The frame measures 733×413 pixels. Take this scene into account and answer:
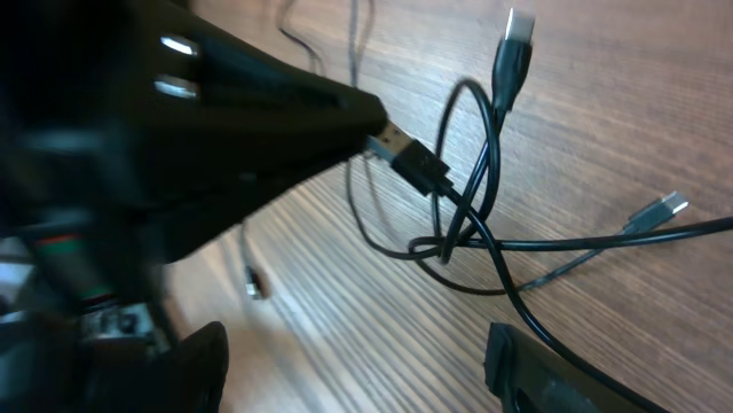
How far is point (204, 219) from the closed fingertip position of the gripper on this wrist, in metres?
0.053

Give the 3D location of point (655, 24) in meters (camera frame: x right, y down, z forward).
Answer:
(0.168, -0.104, 0.211)

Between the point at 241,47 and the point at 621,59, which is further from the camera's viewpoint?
the point at 621,59

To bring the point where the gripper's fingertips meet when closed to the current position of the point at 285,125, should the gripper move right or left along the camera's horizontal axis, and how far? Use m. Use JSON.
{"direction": "left", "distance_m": 0.020}

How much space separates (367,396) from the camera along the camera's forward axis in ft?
0.844

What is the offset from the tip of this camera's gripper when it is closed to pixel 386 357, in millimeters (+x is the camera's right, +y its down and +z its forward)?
(17, 70, 161)

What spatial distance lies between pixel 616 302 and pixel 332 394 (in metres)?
0.196

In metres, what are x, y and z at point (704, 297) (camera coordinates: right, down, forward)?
(0.160, 0.043, 0.172)

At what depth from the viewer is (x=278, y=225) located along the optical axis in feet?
1.158

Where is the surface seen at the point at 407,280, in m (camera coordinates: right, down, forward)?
(0.031, 0.053, 0.261)

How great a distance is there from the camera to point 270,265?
1.133ft

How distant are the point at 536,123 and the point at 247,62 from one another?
19.2cm

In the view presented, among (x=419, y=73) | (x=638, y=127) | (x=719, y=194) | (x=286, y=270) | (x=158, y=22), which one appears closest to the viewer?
(x=158, y=22)

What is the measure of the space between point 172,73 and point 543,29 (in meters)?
0.248

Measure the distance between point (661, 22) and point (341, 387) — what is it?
1.008 feet

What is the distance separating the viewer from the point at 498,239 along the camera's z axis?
9.14 inches

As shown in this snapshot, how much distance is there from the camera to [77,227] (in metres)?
0.083

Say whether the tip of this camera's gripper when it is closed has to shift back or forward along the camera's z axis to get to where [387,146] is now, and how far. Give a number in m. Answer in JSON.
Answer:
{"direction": "forward", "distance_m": 0.025}

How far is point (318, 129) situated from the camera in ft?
0.338

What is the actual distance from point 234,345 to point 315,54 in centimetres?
30.0

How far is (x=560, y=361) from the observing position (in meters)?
0.072

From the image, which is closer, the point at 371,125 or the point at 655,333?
the point at 371,125

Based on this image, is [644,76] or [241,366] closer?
[644,76]

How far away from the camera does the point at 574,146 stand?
22.0 centimetres

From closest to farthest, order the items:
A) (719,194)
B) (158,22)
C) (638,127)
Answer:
1. (158,22)
2. (719,194)
3. (638,127)

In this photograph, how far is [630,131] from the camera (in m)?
0.205

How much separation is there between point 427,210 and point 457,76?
4.13 inches
